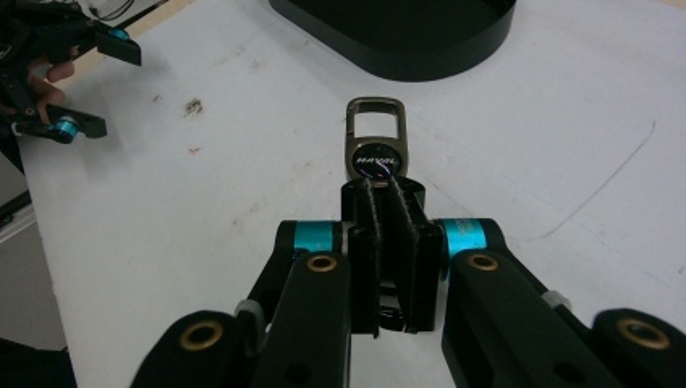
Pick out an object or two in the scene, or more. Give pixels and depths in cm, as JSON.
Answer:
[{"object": "key fob", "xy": [376, 149], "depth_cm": 13.6}]

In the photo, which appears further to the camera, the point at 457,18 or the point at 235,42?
the point at 235,42

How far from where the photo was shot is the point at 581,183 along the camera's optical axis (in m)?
0.218

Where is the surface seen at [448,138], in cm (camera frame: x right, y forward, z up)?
(7.7, 25.5, 4.0)

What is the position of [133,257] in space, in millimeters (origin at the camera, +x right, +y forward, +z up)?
(-157, 263, -49)

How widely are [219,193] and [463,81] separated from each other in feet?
0.697

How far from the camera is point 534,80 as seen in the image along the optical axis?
0.265 metres

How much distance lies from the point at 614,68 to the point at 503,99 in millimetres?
81

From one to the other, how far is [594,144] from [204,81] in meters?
0.336

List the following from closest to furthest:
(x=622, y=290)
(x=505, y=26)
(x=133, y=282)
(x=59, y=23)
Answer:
(x=622, y=290)
(x=133, y=282)
(x=505, y=26)
(x=59, y=23)

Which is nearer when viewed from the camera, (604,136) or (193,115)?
(604,136)

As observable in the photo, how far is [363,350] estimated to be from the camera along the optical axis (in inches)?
7.79

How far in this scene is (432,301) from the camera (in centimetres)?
8.4

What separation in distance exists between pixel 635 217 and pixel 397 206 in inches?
7.42

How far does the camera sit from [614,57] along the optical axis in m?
0.260

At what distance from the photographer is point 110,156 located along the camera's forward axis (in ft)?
1.070

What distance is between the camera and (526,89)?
0.262 metres

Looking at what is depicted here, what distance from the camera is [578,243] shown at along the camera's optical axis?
0.202 meters
